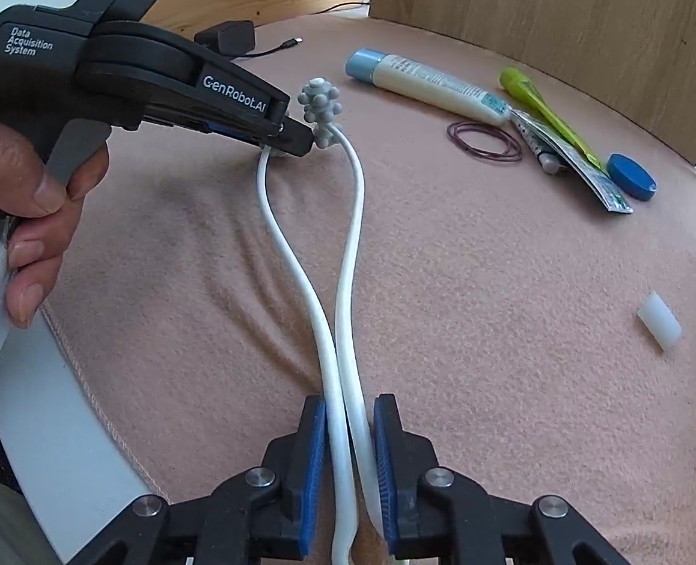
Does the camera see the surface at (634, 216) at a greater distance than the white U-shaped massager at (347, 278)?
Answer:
Yes.
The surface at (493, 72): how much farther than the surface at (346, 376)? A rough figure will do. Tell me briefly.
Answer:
24 centimeters more distance.
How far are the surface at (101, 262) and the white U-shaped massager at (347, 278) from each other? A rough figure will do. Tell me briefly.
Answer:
Around 13 centimeters, point to point.
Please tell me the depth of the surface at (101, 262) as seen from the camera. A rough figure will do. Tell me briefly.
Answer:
It's roughly 17 centimeters from the lens.
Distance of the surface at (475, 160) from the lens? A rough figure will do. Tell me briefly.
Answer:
Roughly 23 centimeters from the viewpoint.
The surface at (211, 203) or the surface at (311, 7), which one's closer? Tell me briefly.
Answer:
The surface at (211, 203), by the look of it.
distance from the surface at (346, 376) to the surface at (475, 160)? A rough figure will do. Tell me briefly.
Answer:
About 18 centimeters.
